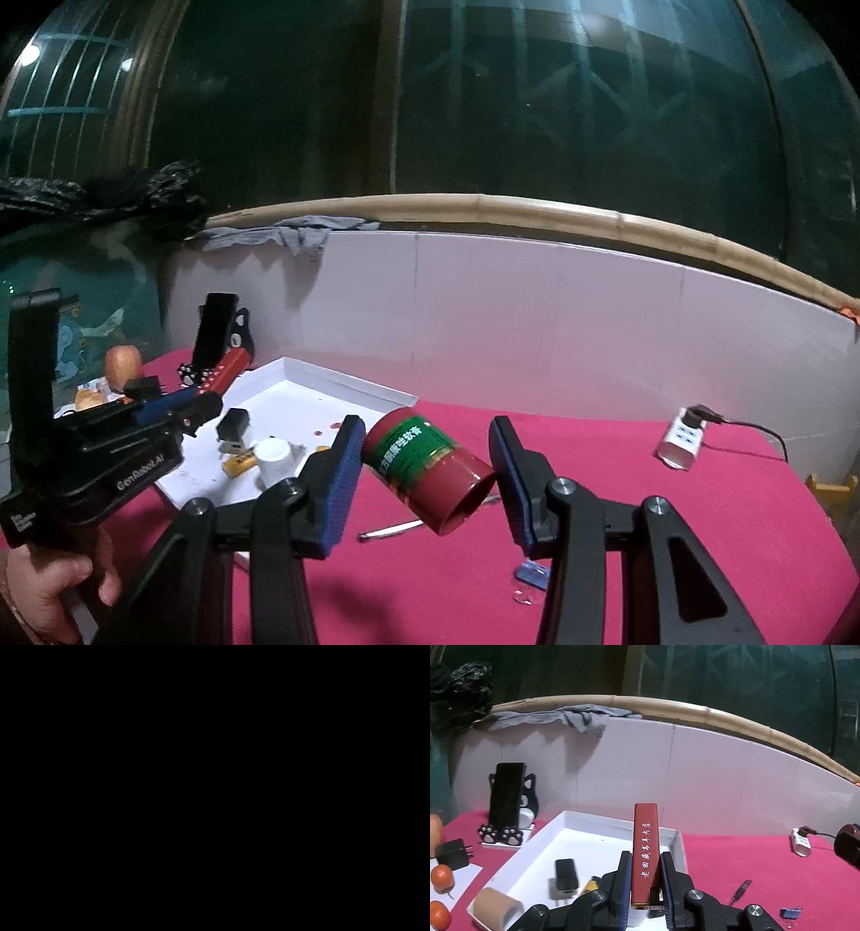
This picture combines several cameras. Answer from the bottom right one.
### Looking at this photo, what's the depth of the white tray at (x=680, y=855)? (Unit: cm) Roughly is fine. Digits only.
33

